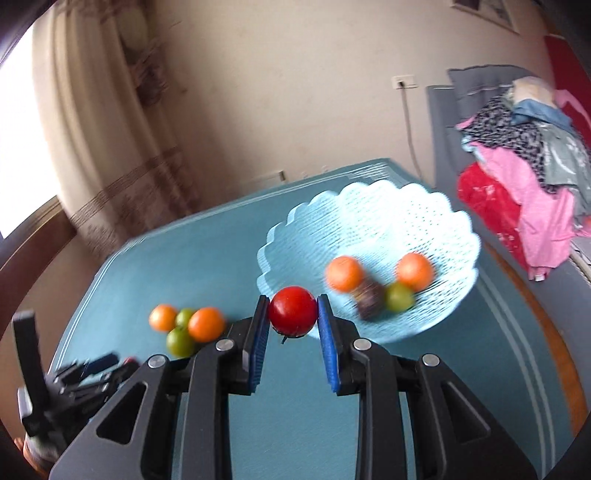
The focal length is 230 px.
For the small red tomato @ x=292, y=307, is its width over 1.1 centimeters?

yes

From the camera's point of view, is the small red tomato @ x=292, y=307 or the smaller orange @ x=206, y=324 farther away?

the smaller orange

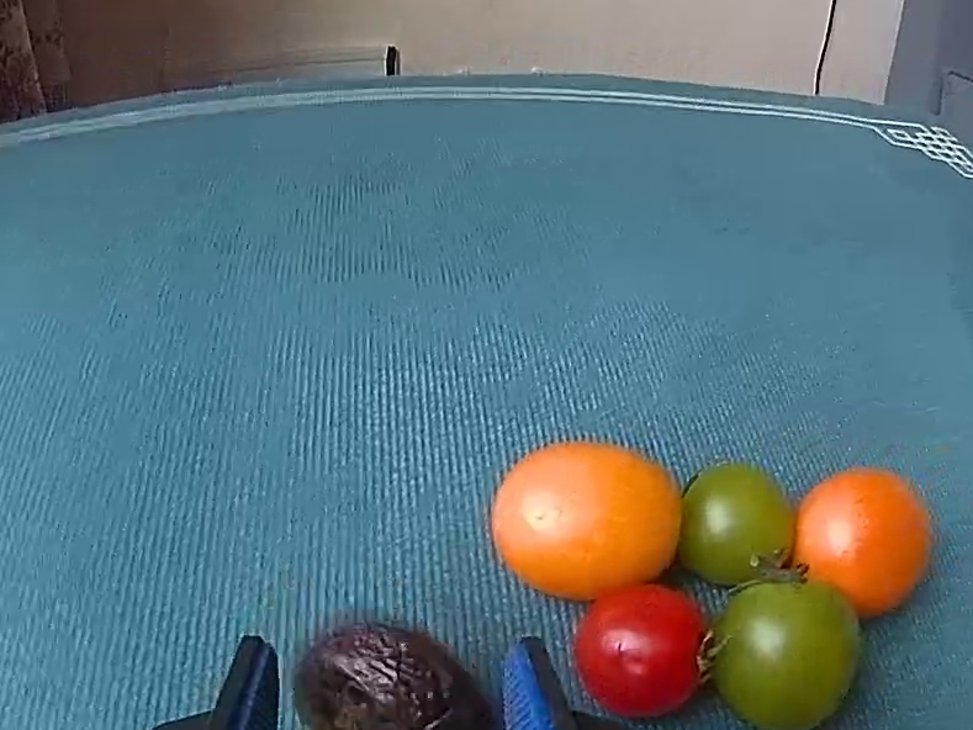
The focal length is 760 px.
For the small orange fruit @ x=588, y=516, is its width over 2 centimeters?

yes

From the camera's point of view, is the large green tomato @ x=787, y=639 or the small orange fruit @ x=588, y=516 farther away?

the small orange fruit

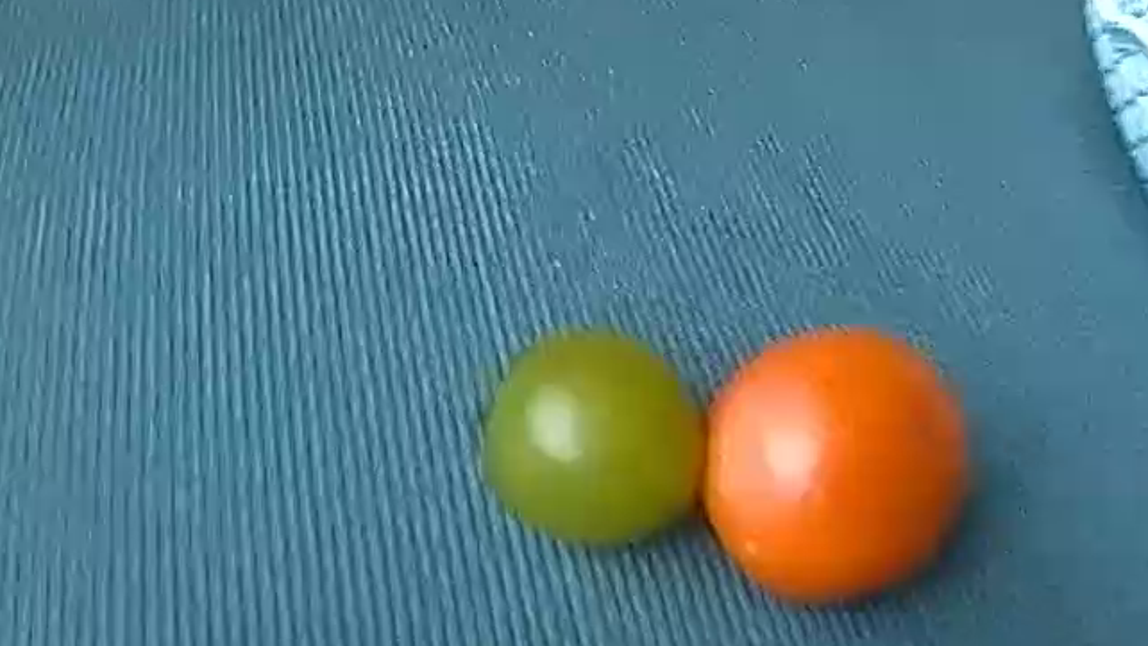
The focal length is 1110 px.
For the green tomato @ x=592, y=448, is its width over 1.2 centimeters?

yes

